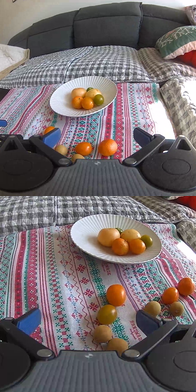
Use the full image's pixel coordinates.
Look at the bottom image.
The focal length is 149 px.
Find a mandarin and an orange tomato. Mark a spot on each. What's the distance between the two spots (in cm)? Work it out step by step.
Mandarin: at (186, 286), depth ~ 24.3 cm
Orange tomato: at (116, 295), depth ~ 23.0 cm
Difference across the image ~ 14.7 cm
Depth difference = 24.3 - 23.0 = 1.3 cm
Straight-line distance = sqrt(difference across the image**2 + depth difference**2) = sqrt(14.7**2 + 1.3**2) = 14.8 cm
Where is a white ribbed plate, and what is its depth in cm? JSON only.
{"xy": [89, 233], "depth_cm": 35.1}
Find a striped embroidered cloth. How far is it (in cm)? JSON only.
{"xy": [13, 279], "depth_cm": 25.8}
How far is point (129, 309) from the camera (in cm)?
23.6
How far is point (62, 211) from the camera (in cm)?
40.2
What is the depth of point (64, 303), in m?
0.23
